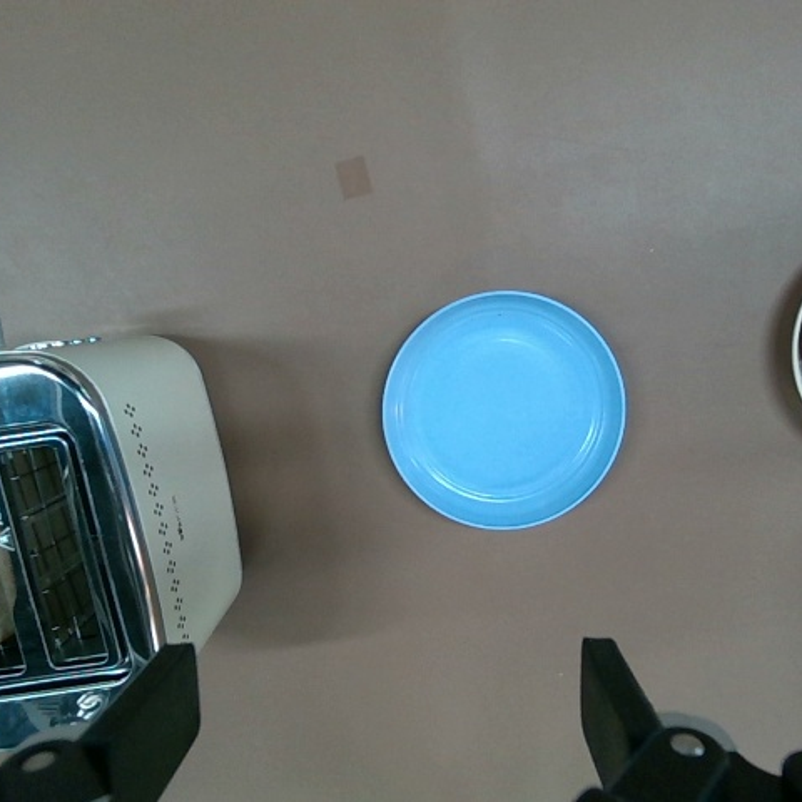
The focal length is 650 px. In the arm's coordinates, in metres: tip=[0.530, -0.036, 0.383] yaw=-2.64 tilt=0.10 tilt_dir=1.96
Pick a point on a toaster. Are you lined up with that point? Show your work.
Toaster: pixel (86, 438)
Spot straight below the gripper: (427, 395)
Offset right in the image: about -0.192 m
Offset up in the image: about 0.010 m, ignoring height (the point only appears below the landing spot because of the viewpoint)
Image right, in the arm's axes = (cos(yaw), sin(yaw)) = (cos(-2.64), sin(-2.64)) = (-0.877, -0.481)
Image up, in the arm's axes = (-sin(yaw), cos(yaw)) = (0.481, -0.877)
Move = offset right * image right + offset up * image up = -0.192 * (-0.877, -0.481) + 0.010 * (0.481, -0.877) = (0.173, 0.084) m
Target = tip + move = (0.530, -0.036) + (0.173, 0.084) = (0.703, 0.048) m
Distance to move = sqrt(0.173^2 + 0.084^2) = 0.192 m
Lined up (within 0.02 m)? 0.192 >= 0.02, so no
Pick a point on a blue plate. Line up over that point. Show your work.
Blue plate: pixel (505, 396)
Spot straight below the gripper: (427, 395)
Offset right in the image: about 0.066 m
Offset up in the image: about -0.003 m
Image right, in the arm's axes = (cos(yaw), sin(yaw)) = (cos(-2.64), sin(-2.64)) = (-0.877, -0.481)
Image up, in the arm's axes = (-sin(yaw), cos(yaw)) = (0.481, -0.877)
Move = offset right * image right + offset up * image up = 0.066 * (-0.877, -0.481) + (-0.003) * (0.481, -0.877) = (-0.059, -0.029) m
Target = tip + move = (0.530, -0.036) + (-0.059, -0.029) = (0.471, -0.065) m
Distance to move = sqrt((-0.059)^2 + (-0.029)^2) = 0.066 m
Lined up before the move (within 0.02 m)? 0.066 >= 0.02, so no
